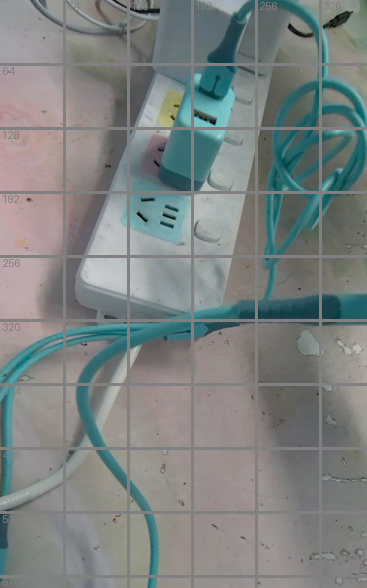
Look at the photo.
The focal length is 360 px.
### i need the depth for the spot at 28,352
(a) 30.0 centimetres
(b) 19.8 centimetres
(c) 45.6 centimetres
b

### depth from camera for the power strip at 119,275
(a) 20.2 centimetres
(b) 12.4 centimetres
a

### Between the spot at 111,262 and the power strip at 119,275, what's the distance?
0.8 centimetres

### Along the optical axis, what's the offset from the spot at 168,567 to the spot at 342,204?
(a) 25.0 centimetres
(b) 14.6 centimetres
b

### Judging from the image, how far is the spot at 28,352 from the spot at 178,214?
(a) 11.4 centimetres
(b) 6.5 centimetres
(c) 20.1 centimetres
a

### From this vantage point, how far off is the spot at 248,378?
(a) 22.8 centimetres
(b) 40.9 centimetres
a

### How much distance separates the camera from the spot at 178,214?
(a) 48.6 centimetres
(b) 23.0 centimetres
b

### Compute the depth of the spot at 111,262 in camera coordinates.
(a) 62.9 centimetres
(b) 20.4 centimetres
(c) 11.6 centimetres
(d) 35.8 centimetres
b

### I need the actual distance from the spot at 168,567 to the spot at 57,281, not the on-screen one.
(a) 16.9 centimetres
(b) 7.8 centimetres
a

